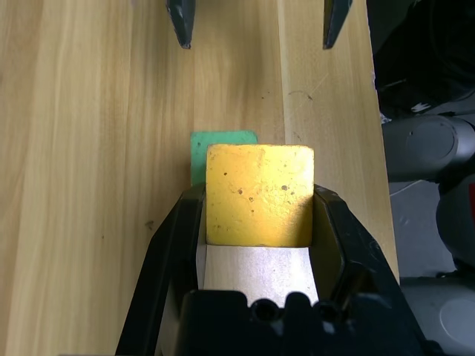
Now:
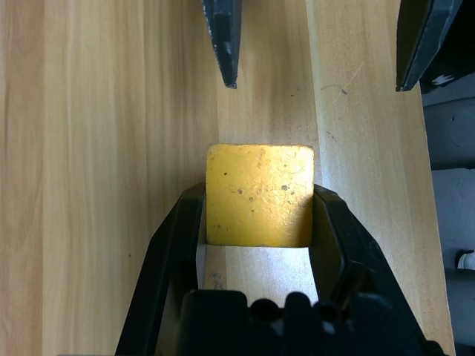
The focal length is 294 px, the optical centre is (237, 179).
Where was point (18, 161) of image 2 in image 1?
[4, 144]
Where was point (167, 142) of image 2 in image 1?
[146, 133]
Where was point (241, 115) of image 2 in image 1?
[215, 113]
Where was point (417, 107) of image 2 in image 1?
[374, 112]
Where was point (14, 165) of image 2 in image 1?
out of view
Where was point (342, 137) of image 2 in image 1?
[307, 137]
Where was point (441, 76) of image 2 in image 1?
[419, 104]
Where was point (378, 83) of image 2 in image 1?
[341, 91]
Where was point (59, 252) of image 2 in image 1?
[35, 231]
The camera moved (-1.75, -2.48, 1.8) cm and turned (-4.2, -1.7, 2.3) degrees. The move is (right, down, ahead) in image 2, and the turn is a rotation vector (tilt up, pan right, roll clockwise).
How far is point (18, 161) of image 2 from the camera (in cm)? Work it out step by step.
In image 1: (4, 144)
Lens distortion: small
Corrected for the turn = (4, 144) rotated by (4.2, 1.7, -2.3) degrees = (14, 132)
Parallax in y = 132 − 161 = -29 px
Pixels from centre = 132 − 179 = -47 px
Depth = (focal length × move down − pixels from centre × move ahead) / parallax = (294 × (-2.48) − (-47) × 1.8) / (-29) = (-729.12 − (-84.6)) / (-29) = -644.52 / (-29) = 22.2 cm
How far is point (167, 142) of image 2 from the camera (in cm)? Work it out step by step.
In image 1: (146, 133)
Lens distortion: small
Corrected for the turn = (146, 133) rotated by (4.2, 1.7, -2.3) degrees = (152, 115)
Parallax in y = 115 − 142 = -27 px
Pixels from centre = 115 − 179 = -64 px
Depth = (focal length × move down − pixels from centre × move ahead) / parallax = (294 × (-2.48) − (-64) × 1.8) / (-27) = (-729.12 − (-115.2)) / (-27) = -613.92 / (-27) = 22.7 cm
